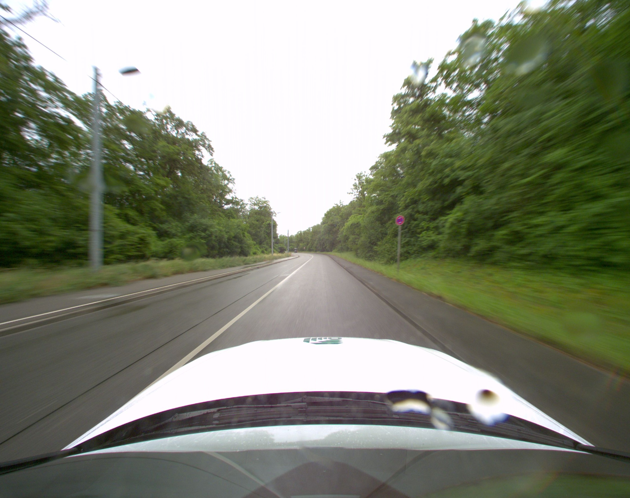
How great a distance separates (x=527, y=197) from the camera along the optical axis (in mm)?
8436

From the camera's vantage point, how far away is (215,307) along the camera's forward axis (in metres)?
6.35

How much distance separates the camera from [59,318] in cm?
522

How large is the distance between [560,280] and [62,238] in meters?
20.1

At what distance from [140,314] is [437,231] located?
15448mm

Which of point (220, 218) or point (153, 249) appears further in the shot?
point (220, 218)

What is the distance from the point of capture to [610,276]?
5531mm

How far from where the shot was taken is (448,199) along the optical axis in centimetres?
1463

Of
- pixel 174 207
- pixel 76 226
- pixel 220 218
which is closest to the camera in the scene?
pixel 76 226

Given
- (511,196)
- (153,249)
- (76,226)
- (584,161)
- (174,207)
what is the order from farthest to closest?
(174,207), (153,249), (76,226), (511,196), (584,161)

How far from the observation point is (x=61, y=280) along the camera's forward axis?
782 centimetres

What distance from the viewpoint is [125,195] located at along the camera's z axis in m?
19.5

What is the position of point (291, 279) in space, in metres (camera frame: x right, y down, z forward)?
(-1.47, 1.64, 12.28)

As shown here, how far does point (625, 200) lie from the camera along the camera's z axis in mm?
5272

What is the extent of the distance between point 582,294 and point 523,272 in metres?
2.44

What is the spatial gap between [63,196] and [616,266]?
24.8m

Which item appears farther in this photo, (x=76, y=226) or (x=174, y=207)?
(x=174, y=207)

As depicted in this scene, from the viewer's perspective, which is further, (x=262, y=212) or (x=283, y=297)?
(x=262, y=212)

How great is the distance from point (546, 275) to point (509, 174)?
3.49 meters

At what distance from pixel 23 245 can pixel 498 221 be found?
20.8 metres

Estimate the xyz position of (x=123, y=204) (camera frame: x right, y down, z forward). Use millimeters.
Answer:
(-16600, -3630, 19963)

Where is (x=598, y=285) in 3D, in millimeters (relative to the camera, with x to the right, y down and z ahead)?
(6431, 863, 5425)

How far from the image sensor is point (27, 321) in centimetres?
484
